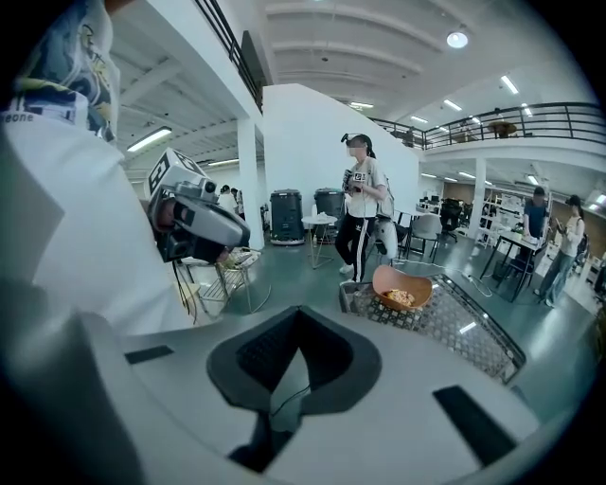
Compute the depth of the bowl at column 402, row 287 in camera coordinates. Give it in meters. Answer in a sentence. The scene depth at the bowl at column 402, row 287 is 0.53m.
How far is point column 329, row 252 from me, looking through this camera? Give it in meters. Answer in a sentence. Point column 329, row 252 lies at roughly 2.48m from the camera.
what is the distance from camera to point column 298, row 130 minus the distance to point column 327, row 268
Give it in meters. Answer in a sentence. Measured from the camera, point column 298, row 130 sits behind point column 327, row 268 by 0.70m.
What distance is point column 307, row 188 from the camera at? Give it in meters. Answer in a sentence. Judging by eye, point column 307, row 188 is 3.10m from the camera.
